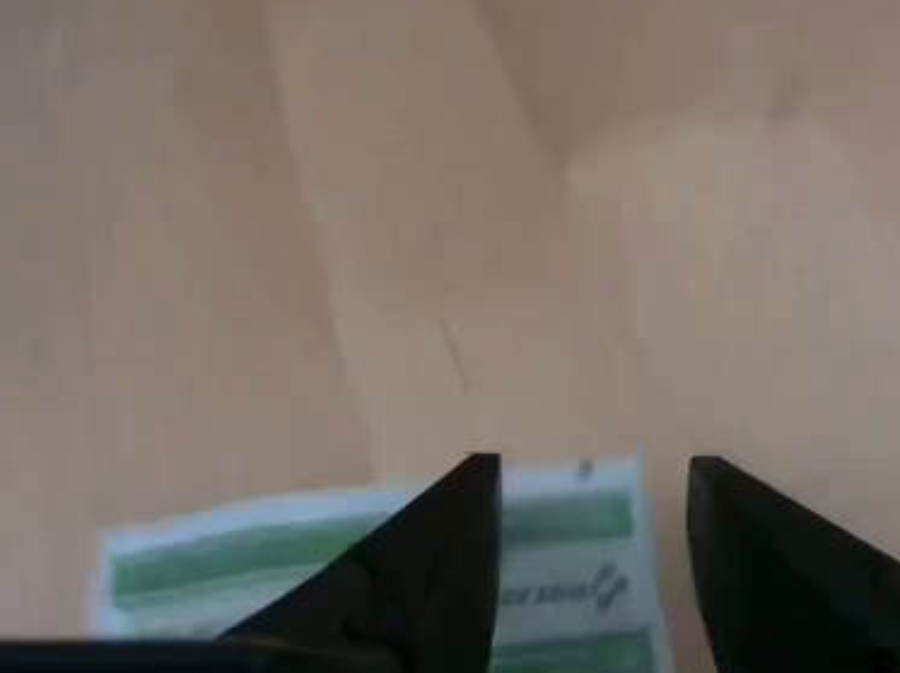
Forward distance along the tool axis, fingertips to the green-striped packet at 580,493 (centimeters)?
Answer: 0.7
